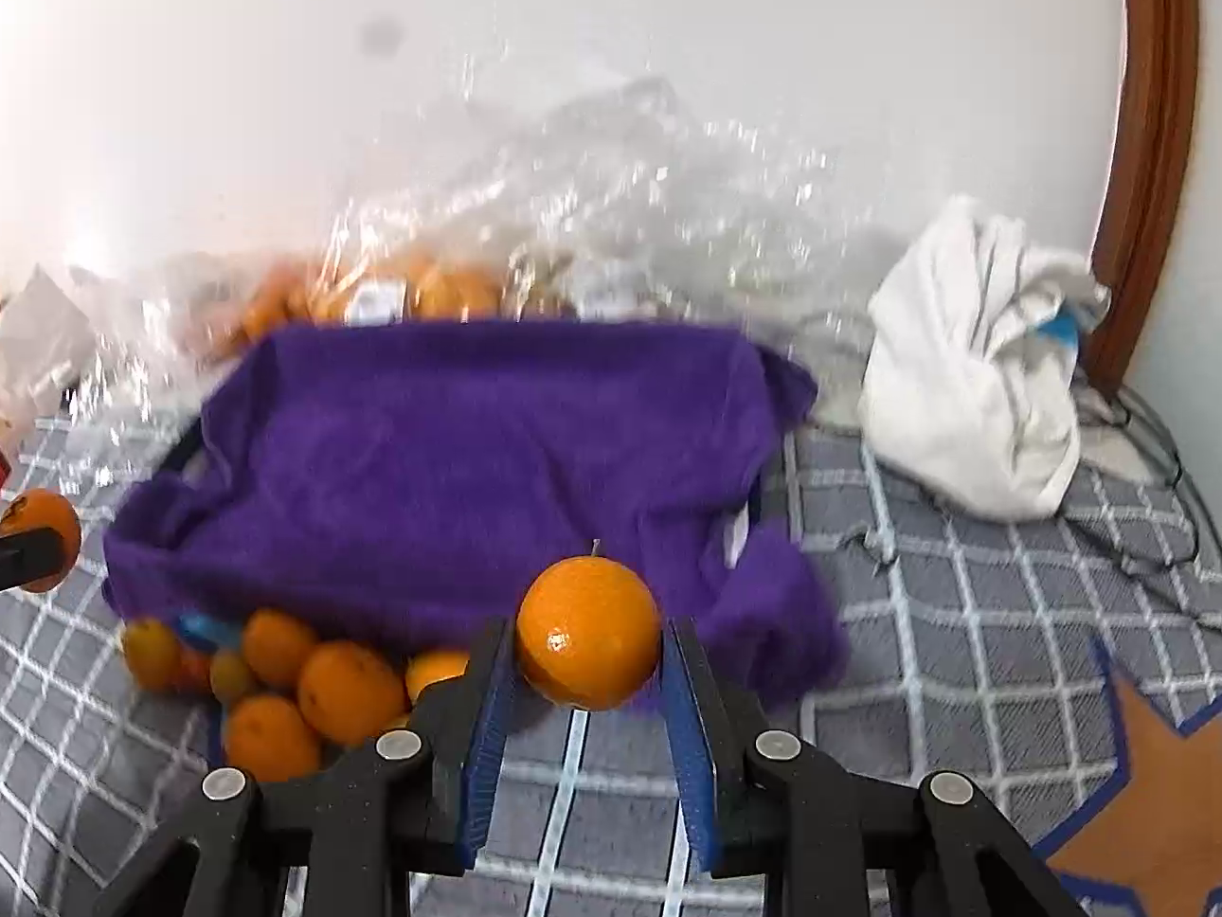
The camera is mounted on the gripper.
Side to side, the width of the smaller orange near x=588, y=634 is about 3 cm.
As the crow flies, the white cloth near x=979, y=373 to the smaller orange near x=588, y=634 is 24 cm.
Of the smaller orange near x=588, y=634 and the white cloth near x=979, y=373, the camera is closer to the smaller orange.
